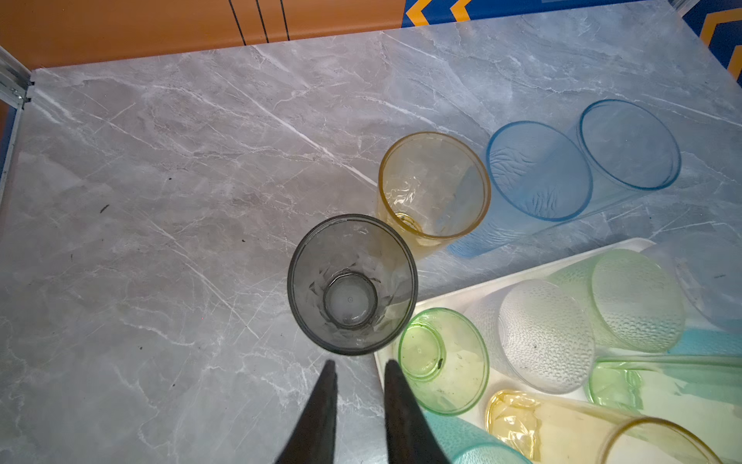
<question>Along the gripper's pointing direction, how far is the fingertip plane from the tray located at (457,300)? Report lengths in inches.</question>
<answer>Still 6.6 in.</answer>
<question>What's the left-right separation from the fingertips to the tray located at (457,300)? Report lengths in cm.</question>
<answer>Approximately 11.2 cm to the right.</answer>
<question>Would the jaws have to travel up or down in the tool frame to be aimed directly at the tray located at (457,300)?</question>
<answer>For pointing at the tray located at (457,300), the required vertical shift in the gripper frame is down.</answer>
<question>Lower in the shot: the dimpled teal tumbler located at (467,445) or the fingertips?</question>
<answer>In the shot, the dimpled teal tumbler located at (467,445) appears lower than the fingertips.</answer>
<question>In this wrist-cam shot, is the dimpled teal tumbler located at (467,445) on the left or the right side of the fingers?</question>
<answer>right</answer>
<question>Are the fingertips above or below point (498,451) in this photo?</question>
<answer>The fingertips appear above point (498,451) in the photo.</answer>
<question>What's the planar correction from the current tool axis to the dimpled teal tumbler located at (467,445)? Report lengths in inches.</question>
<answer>The gripper should go 2.6 in to the right and 3.8 in down.</answer>
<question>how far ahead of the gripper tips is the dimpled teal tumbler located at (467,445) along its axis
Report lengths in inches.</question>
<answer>1.0 in.</answer>
